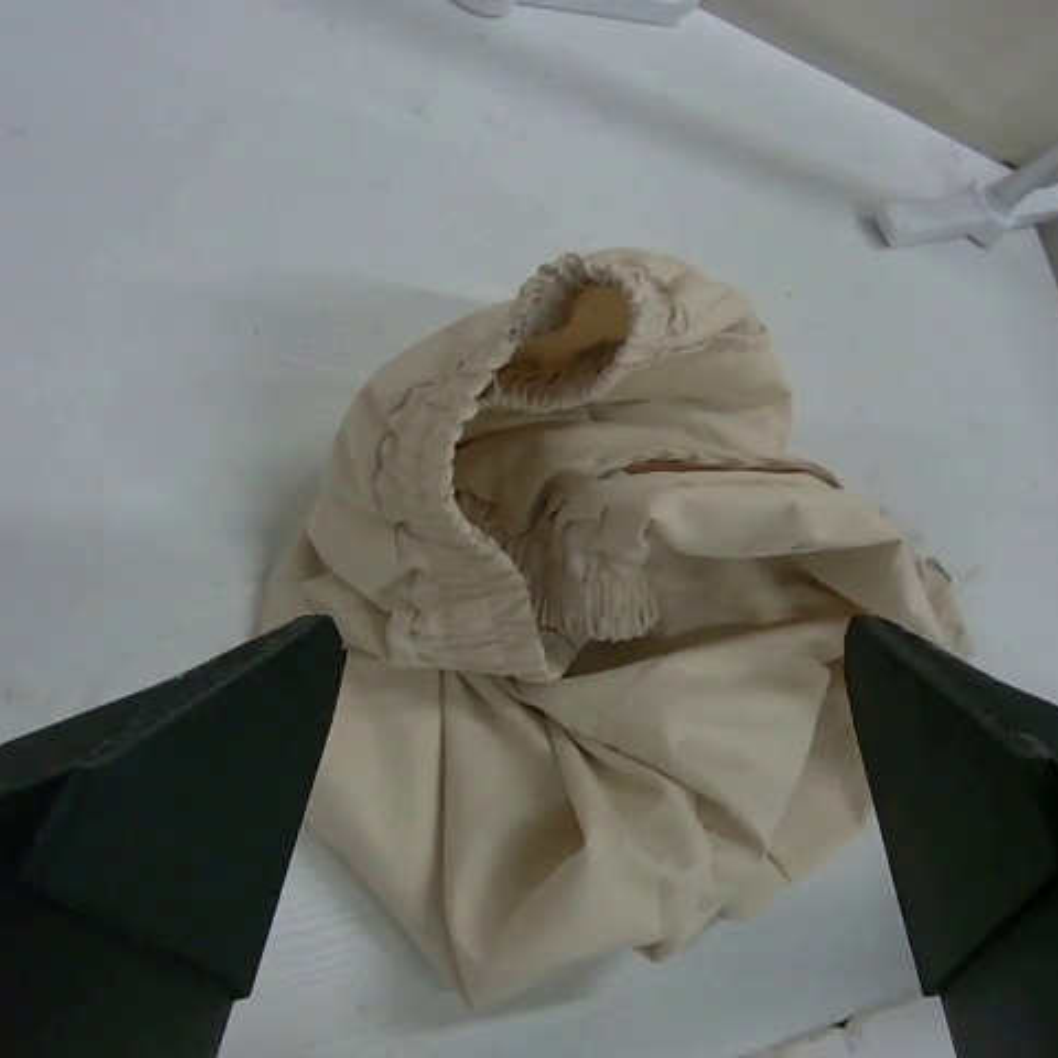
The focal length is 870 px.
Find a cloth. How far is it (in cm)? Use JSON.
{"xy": [576, 563], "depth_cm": 28.5}
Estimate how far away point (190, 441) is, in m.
0.334
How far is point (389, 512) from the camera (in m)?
0.287
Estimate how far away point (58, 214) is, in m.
0.336
